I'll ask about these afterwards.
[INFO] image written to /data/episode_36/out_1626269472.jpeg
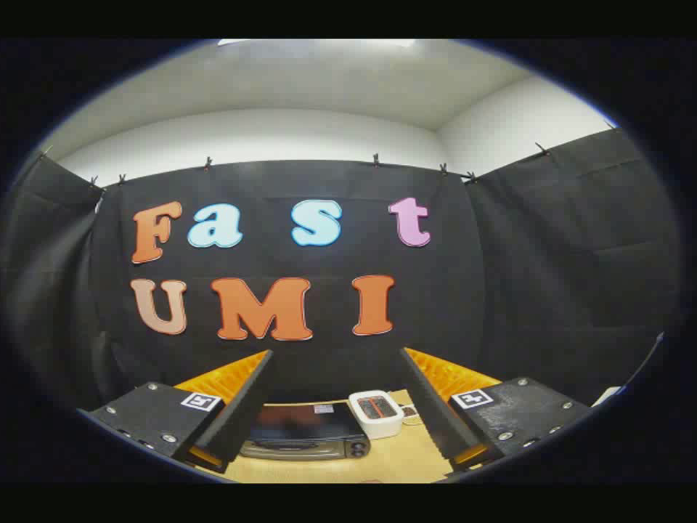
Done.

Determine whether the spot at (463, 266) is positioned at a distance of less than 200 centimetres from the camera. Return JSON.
{"estimate": true}
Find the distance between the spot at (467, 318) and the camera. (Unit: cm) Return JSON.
{"estimate_cm": 102.5}
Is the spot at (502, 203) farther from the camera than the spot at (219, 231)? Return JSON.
{"estimate": true}
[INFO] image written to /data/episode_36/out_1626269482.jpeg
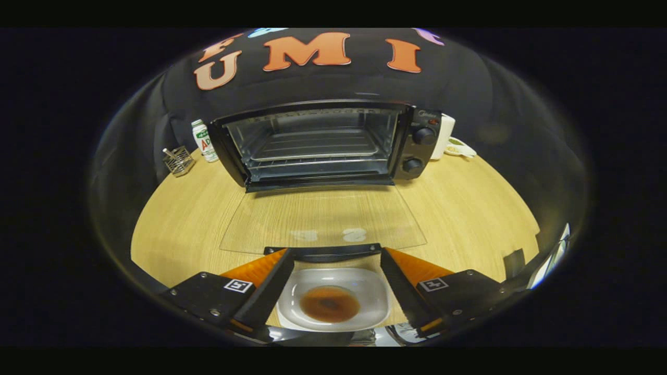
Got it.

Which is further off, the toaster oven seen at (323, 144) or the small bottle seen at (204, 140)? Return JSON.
{"estimate": "small bottle"}
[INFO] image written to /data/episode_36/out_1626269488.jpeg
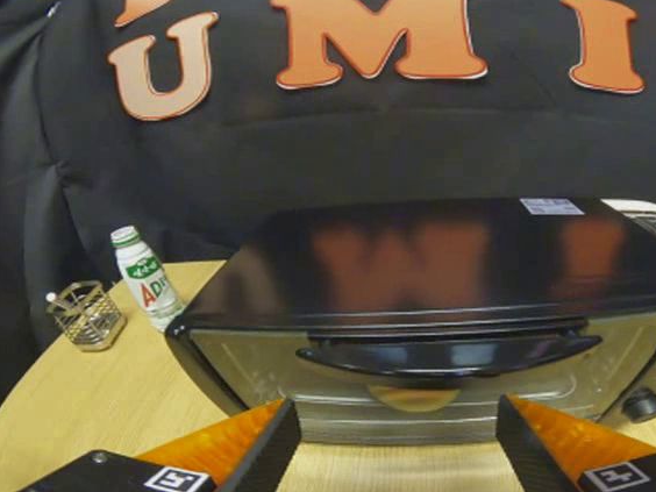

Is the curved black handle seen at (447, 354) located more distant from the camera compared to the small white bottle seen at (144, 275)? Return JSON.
{"estimate": false}
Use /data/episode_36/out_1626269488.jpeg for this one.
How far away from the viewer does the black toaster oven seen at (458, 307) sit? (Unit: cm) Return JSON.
{"estimate_cm": 19.3}
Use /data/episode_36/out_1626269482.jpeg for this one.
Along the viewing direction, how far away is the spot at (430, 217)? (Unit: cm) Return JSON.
{"estimate_cm": 28.2}
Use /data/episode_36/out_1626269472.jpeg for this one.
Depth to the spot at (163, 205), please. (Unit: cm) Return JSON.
{"estimate_cm": 80.2}
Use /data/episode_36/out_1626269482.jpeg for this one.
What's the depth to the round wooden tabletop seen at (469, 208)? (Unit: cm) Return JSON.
{"estimate_cm": 29.1}
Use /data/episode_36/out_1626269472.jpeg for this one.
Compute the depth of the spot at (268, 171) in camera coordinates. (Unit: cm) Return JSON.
{"estimate_cm": 92.3}
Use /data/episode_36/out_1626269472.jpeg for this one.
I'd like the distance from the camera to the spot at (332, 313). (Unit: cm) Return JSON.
{"estimate_cm": 88.6}
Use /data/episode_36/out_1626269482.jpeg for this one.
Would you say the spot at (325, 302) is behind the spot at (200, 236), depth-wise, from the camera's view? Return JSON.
{"estimate": false}
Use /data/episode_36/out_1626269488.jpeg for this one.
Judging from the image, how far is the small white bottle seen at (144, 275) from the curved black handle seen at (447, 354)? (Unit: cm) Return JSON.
{"estimate_cm": 47.2}
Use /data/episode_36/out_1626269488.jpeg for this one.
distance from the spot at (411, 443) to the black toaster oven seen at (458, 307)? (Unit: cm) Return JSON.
{"estimate_cm": 19.3}
